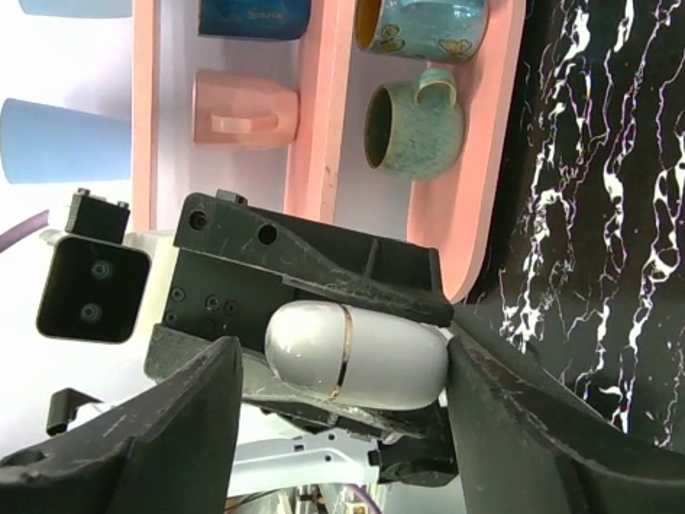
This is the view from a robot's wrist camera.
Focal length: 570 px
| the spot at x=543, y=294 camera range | 51.9 cm |
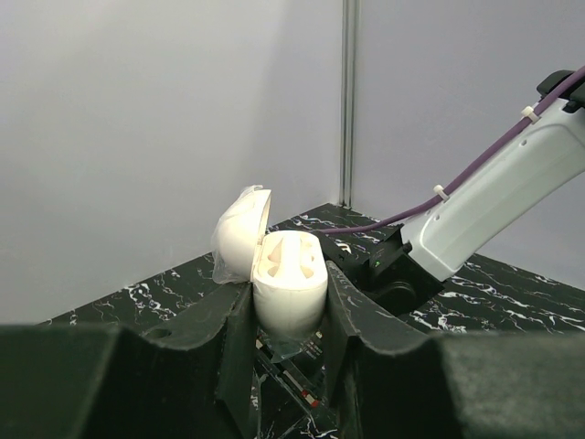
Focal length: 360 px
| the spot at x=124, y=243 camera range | 69.5 cm |
